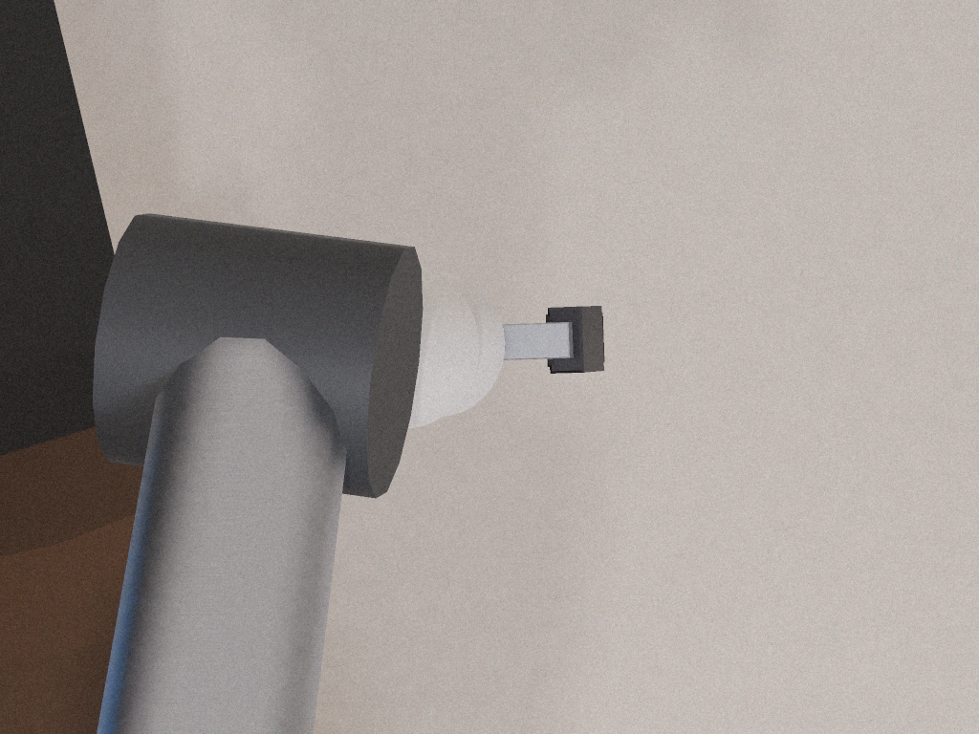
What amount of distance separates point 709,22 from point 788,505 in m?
0.452

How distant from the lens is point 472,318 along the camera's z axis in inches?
57.36

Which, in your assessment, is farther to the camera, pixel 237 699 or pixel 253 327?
pixel 253 327

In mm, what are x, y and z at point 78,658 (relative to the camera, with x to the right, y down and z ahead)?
(-182, 129, 1640)

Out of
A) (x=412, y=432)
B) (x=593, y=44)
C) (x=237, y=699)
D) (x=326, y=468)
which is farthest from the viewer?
(x=593, y=44)

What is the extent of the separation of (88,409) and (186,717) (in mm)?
922

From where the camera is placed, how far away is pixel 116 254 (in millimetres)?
1305

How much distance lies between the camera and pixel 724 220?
281.2 centimetres

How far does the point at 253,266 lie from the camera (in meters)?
1.299

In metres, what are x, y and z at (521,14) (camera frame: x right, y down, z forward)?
(0.025, -0.279, 2.937)

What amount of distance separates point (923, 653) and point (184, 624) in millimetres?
1463

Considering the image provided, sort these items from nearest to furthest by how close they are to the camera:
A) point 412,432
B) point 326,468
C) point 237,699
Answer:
1. point 237,699
2. point 326,468
3. point 412,432

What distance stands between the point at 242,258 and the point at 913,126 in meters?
1.612

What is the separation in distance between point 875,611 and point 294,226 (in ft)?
1.806

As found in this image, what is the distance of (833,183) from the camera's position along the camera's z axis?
282.6 centimetres

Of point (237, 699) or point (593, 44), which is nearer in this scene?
point (237, 699)

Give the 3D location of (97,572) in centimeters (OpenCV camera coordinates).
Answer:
(-17.6, 9.2, 166.4)

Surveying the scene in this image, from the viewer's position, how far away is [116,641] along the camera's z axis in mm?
1209

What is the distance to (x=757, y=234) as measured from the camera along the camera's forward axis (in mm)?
2803

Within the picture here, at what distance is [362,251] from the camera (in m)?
1.308

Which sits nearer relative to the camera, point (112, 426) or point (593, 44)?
point (112, 426)

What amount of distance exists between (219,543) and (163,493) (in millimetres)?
38

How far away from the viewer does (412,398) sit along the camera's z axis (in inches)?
53.75
